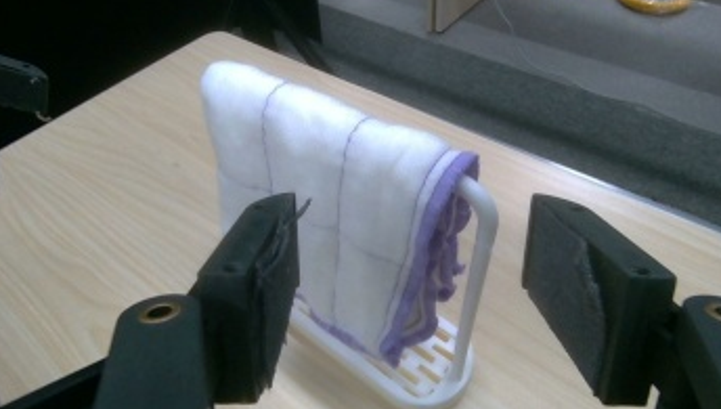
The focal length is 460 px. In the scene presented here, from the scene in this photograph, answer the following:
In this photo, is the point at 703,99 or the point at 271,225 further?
the point at 703,99

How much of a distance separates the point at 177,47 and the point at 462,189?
4.853 feet

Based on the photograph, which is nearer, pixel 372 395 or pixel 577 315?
pixel 577 315

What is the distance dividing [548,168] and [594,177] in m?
0.930

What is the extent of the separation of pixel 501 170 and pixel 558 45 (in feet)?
4.772

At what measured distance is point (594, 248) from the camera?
0.246ft

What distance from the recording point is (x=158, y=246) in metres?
0.400

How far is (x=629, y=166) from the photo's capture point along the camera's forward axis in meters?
1.241

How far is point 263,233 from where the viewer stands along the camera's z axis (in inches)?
3.24

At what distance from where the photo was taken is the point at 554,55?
159.2cm

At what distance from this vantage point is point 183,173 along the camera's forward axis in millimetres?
456

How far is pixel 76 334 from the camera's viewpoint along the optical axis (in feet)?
1.156

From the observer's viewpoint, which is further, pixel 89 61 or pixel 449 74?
pixel 449 74

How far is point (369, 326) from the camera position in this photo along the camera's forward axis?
0.234 m

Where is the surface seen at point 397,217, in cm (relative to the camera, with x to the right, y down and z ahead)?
(1.5, 0.5, 18.1)

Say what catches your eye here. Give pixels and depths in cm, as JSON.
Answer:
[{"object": "cloth", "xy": [325, 204], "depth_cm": 19.7}]

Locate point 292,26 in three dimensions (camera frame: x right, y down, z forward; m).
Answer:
(-0.226, -0.594, 1.510)

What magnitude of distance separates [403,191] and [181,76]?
1.598ft
